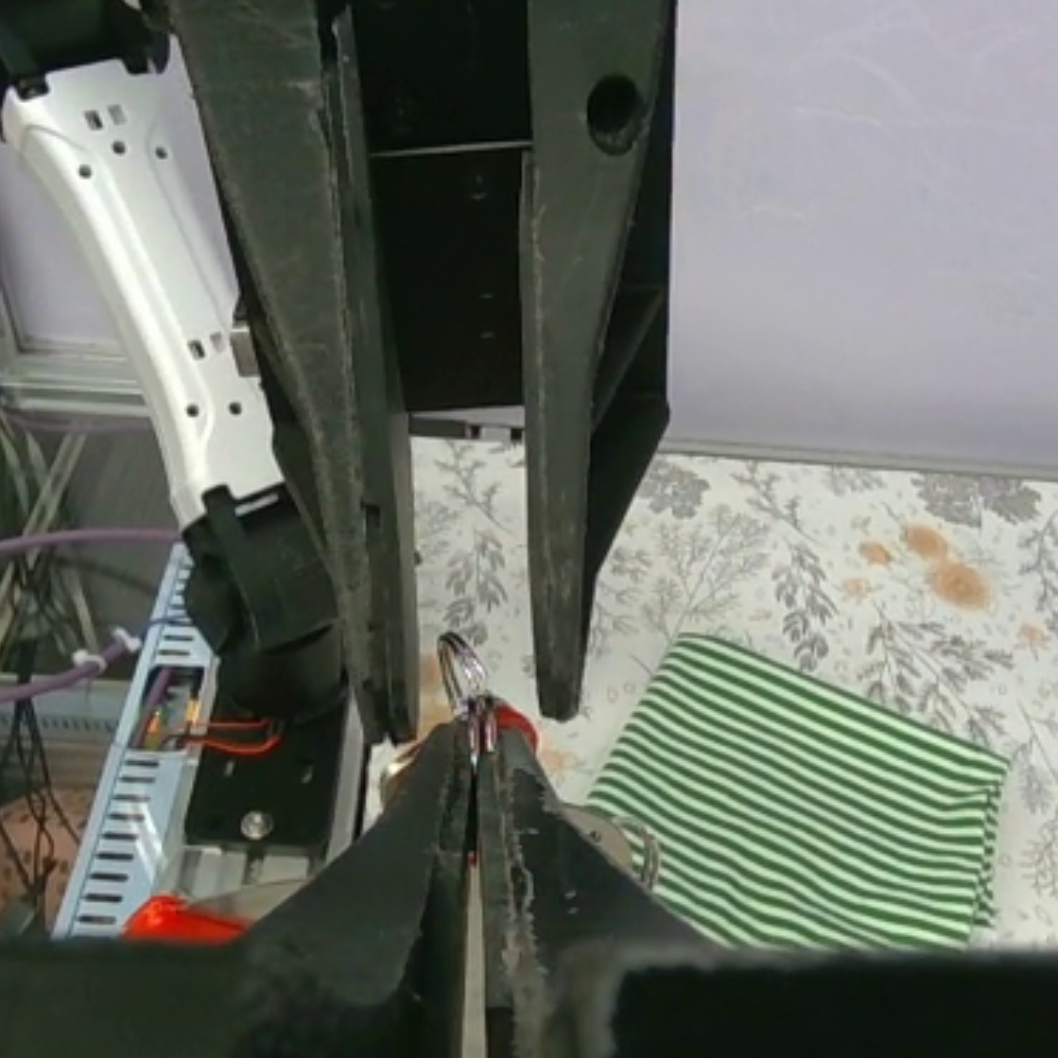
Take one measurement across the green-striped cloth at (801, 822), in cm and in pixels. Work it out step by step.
True size: about 19.6 cm
Edges: (618, 746), (992, 902)
Size in the image = sqrt((992 - 618)^2 + (902 - 746)^2) = 405 px
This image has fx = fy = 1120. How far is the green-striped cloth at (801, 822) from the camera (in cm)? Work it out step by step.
Depth = focal length * true size / size in the image = 1120 * 19.6 / 405 = 54.2 cm
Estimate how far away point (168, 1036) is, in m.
0.03
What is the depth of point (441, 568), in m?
0.68
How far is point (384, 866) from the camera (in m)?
0.10
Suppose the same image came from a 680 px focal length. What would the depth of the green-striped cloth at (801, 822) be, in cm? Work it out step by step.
Depth = focal length * true size / size in the image = 680 * 19.6 / 405 = 32.9 cm
